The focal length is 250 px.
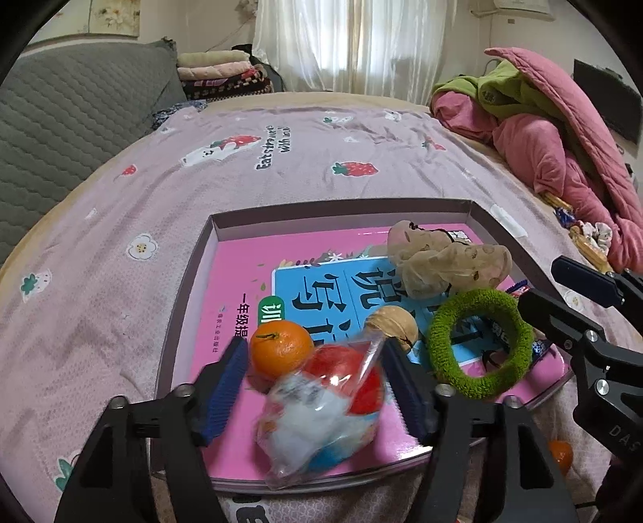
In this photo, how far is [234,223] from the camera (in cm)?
23.7

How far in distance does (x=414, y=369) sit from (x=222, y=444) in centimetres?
11.1

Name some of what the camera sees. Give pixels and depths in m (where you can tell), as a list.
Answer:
- pink book (241, 274): 0.208 m
- grey headboard (72, 116)
- shallow box (192, 281): 0.176 m
- pink strawberry-print sheet (281, 161): 0.376 m
- walnut (391, 321): 0.136 m
- green scrunchie (480, 341): 0.152 m

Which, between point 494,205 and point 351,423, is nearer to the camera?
point 351,423

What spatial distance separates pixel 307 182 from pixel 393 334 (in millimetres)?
261

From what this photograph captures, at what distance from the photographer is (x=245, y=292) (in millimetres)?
194

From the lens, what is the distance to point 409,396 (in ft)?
0.243

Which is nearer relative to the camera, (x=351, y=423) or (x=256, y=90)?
(x=351, y=423)

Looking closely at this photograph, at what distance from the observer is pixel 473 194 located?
33.0 cm

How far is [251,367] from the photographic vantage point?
14.6 centimetres

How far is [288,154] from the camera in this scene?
1.300 ft

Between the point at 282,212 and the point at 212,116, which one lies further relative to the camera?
the point at 212,116

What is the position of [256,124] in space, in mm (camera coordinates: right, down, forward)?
(-158, -388, 541)

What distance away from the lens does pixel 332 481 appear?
9.3 centimetres

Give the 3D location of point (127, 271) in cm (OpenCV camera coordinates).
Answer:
(-19.0, -0.4, 19.6)

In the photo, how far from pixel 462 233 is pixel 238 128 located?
21.95 inches

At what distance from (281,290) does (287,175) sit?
0.215m

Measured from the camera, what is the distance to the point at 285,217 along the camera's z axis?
242mm
